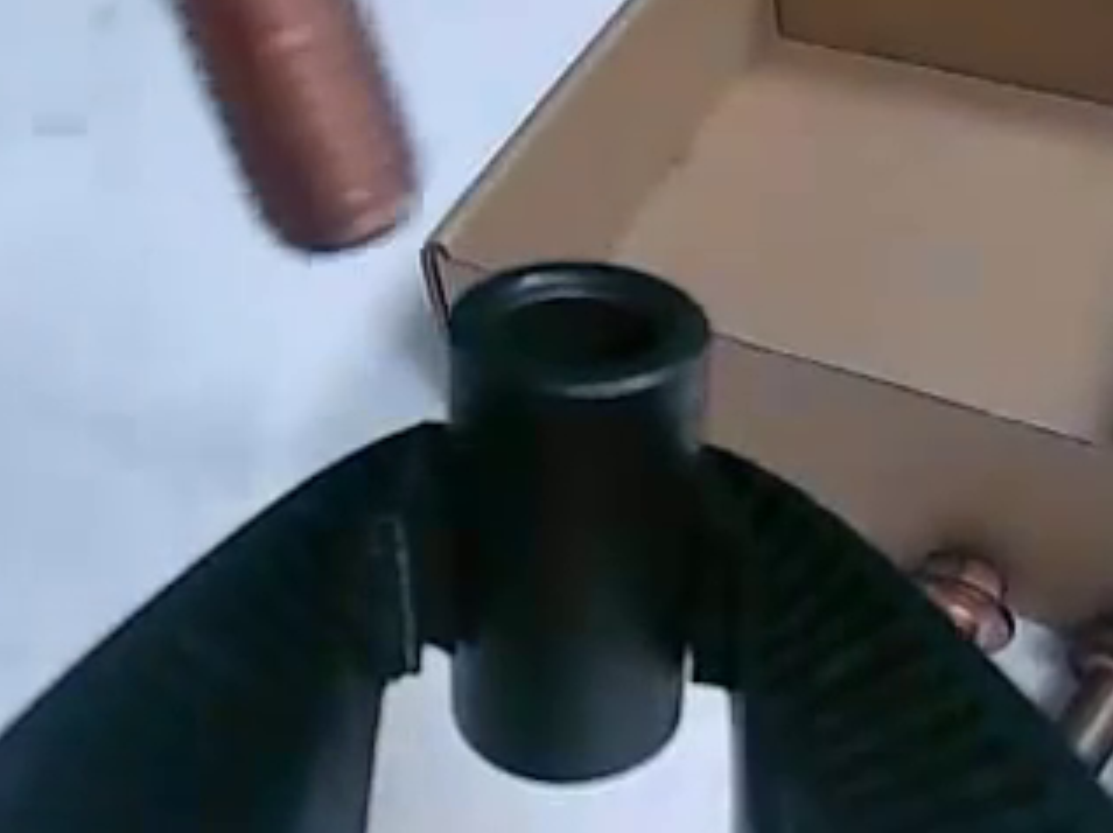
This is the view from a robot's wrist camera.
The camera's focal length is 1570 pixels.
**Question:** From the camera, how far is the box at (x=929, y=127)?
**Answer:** 384 mm

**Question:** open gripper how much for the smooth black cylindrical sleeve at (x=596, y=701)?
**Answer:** 20 mm

